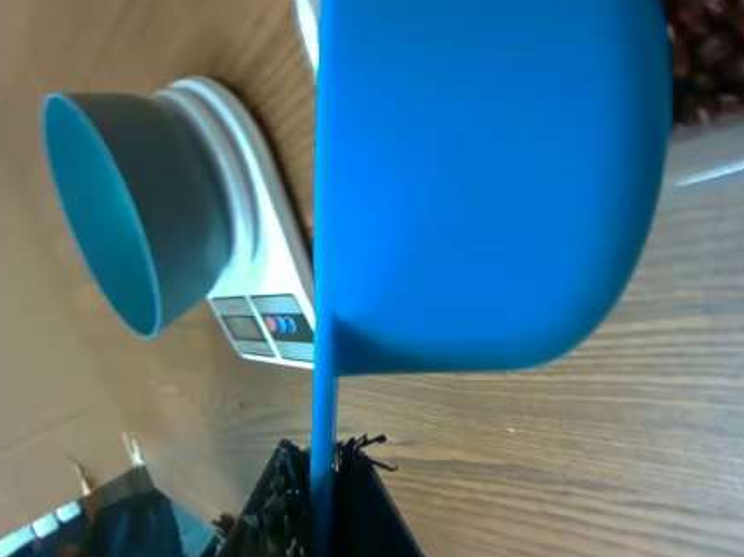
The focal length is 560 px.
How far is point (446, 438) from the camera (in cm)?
33.5
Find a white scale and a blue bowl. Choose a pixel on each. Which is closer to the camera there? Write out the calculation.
White scale: at (261, 297), depth: about 40.9 cm
Blue bowl: at (137, 186), depth: about 30.2 cm
Depths: 30.2 < 40.9
Closer to the camera: blue bowl
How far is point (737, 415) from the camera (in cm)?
20.0
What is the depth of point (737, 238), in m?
0.180
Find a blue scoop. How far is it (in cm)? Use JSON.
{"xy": [496, 72], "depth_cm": 8.1}
